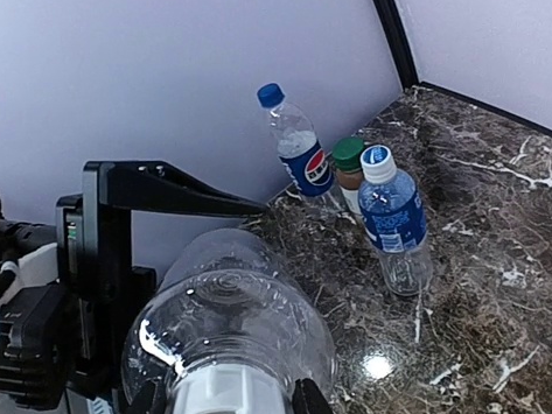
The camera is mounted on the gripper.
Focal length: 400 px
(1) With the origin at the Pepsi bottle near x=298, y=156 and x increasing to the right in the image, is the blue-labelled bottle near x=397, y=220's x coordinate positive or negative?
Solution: positive
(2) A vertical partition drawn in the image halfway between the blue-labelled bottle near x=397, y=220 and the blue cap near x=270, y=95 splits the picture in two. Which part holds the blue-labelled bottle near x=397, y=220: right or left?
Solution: right
